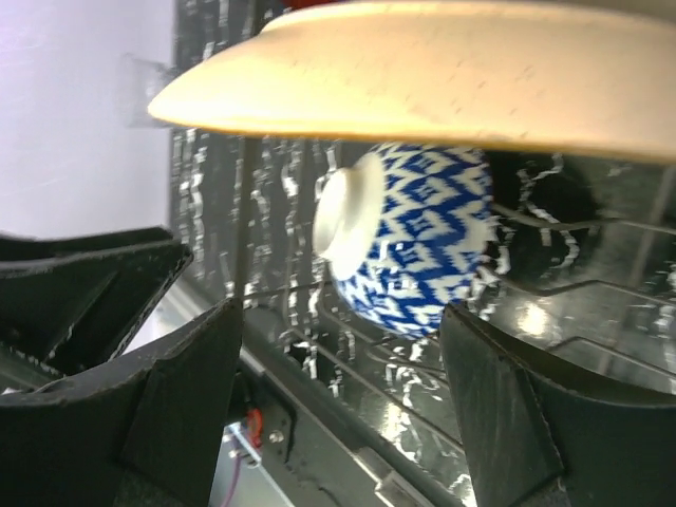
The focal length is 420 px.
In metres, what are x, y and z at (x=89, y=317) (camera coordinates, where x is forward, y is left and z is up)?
(0.190, 0.118, -0.028)

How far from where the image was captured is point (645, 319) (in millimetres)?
202

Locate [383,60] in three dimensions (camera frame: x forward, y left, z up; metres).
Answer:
(0.070, -0.007, 0.033)

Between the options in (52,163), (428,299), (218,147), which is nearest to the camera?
(428,299)

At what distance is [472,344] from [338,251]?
0.107 metres

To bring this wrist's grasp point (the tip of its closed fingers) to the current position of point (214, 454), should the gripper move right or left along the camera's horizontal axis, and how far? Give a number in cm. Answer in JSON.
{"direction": "left", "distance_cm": 3.5}

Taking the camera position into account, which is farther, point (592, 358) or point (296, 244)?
point (296, 244)

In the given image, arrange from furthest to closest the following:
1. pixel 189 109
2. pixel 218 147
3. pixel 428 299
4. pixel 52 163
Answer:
pixel 52 163
pixel 218 147
pixel 428 299
pixel 189 109

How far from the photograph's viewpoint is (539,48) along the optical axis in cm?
6.8

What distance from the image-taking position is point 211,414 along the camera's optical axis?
0.116 metres

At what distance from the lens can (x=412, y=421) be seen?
320mm

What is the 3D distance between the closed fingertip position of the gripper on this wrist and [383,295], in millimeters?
51

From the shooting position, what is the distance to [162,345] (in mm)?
101

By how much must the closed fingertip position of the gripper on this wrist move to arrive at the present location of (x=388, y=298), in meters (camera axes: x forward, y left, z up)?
(0.045, -0.023, 0.000)

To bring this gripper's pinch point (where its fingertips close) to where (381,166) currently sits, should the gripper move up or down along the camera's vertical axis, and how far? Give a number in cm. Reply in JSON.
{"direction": "up", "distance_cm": 6.3}

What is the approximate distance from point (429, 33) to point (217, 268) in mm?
509

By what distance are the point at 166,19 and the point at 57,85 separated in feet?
0.567

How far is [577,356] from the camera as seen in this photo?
22.7 centimetres

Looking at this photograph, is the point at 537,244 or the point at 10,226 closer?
the point at 537,244

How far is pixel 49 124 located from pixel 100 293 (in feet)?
1.554

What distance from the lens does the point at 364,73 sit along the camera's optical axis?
6.8 centimetres

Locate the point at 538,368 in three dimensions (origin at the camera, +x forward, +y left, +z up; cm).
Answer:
(8.6, -4.1, -2.3)

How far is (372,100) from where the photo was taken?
63 mm

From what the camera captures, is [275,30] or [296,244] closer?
[275,30]

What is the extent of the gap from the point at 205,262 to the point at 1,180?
0.890 ft

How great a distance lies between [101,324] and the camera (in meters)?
0.194

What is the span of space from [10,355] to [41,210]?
0.491 m
